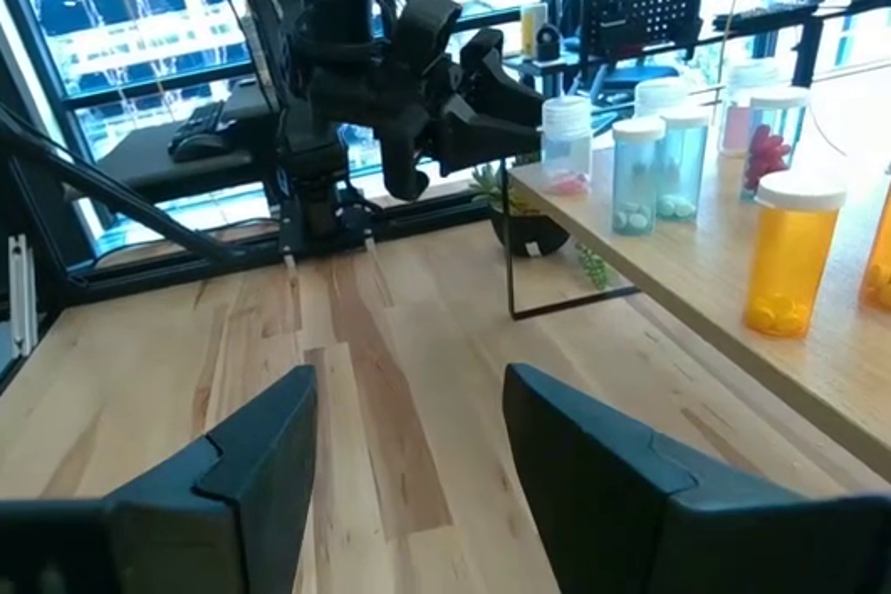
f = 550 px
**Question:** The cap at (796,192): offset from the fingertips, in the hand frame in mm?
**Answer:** right by 140 mm, up by 22 mm, forward by 95 mm

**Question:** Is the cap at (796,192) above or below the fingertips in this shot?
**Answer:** above

